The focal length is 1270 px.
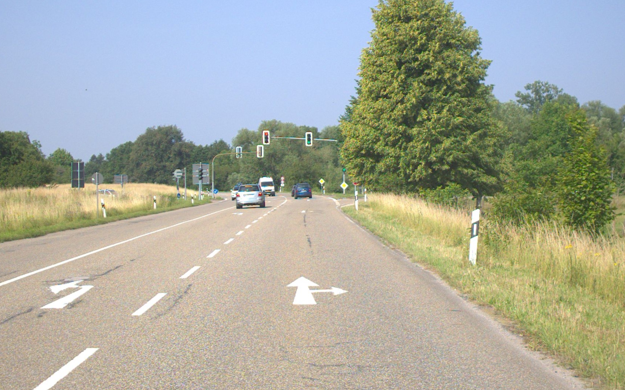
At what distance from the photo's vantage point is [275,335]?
41.2 feet

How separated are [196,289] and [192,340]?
602 centimetres

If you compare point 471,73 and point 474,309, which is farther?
point 471,73

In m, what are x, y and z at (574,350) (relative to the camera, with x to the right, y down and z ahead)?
(2.28, 1.34, 11.02)

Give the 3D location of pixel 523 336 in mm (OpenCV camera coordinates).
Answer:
(2072, 1384, 12473)

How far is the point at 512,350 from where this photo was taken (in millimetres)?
11373

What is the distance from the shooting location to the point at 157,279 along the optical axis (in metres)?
19.8

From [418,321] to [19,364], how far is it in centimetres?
489

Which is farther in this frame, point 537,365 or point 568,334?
point 568,334

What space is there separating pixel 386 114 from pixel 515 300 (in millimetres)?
62433

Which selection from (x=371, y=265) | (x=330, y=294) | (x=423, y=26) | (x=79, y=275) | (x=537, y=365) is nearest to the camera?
(x=537, y=365)

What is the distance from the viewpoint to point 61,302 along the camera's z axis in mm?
16124

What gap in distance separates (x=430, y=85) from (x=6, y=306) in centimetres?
6162

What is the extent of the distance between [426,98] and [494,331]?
6267cm

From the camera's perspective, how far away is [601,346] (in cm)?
1104

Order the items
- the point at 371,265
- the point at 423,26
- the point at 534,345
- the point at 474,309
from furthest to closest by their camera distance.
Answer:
the point at 423,26 → the point at 371,265 → the point at 474,309 → the point at 534,345

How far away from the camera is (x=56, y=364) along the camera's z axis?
10633mm

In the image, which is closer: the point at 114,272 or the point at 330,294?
the point at 330,294

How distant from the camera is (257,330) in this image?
12.9m

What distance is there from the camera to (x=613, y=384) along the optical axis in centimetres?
935

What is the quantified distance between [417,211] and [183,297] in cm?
3097

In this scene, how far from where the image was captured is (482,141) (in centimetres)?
7577

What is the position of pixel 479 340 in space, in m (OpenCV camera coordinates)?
(1.60, 1.39, 12.17)
